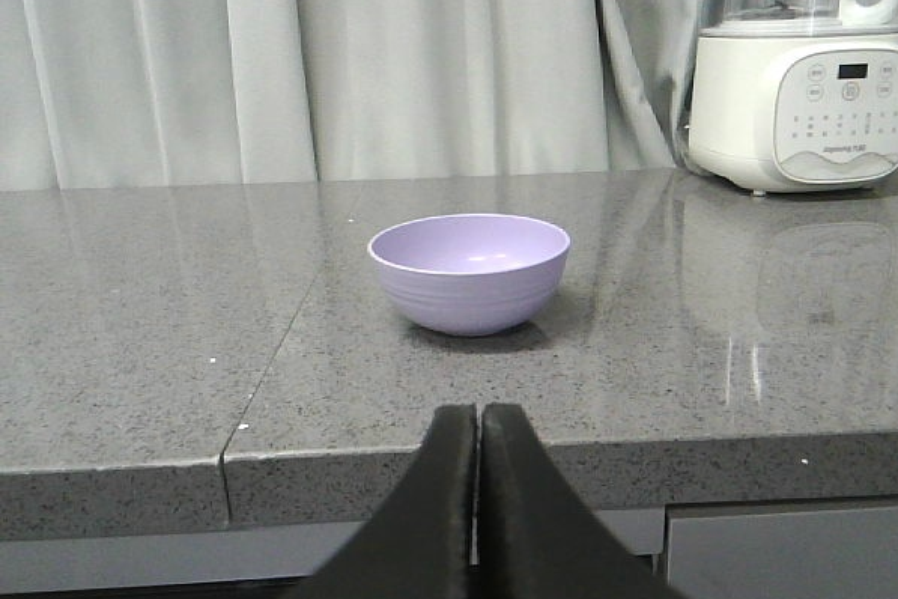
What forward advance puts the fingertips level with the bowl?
12.0 inches

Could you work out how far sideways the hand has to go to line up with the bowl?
0.2 inches to the left

